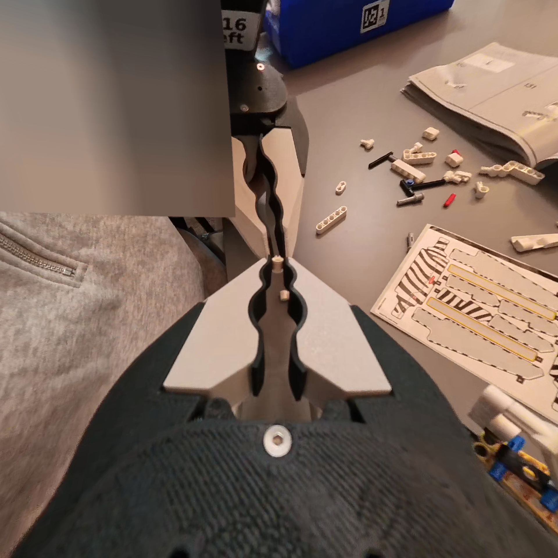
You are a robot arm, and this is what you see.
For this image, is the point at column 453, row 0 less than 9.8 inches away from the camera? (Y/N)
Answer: N
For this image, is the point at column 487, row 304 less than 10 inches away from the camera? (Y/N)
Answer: Y
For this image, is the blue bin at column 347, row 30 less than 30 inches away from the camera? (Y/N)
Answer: Y
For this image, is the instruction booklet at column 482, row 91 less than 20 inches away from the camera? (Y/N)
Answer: Y
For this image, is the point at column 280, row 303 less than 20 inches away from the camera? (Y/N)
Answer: Y
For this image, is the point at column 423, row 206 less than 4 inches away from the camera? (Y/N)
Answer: N
